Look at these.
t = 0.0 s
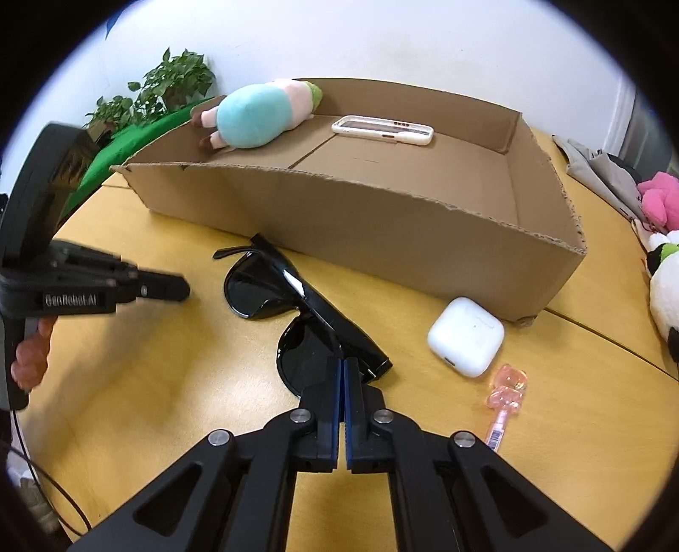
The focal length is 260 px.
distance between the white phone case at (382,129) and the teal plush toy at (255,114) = 186 millimeters
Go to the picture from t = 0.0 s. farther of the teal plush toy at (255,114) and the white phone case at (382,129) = the white phone case
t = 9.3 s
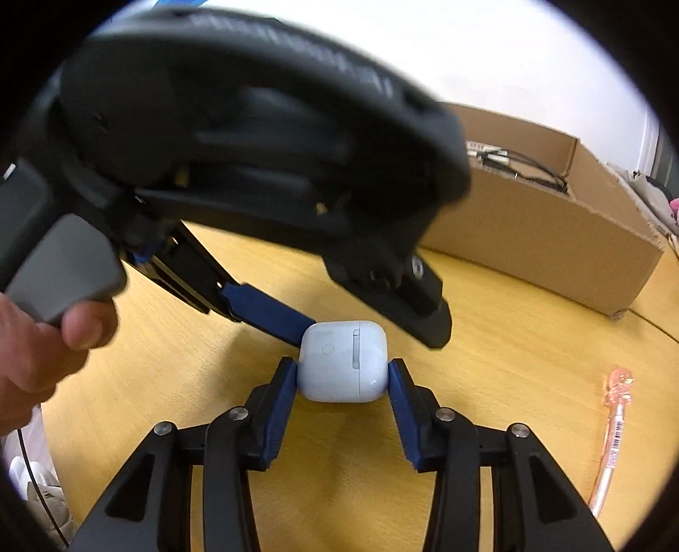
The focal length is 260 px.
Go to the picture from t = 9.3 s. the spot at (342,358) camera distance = 111 millimeters
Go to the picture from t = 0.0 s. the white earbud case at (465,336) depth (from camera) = 131 millimeters
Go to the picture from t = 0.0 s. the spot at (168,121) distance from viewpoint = 768 millimeters
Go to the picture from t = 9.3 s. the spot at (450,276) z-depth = 181 millimeters
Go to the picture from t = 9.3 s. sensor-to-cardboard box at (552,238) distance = 128 millimeters
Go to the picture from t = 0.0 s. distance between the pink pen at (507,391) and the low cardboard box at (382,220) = 125 millimeters
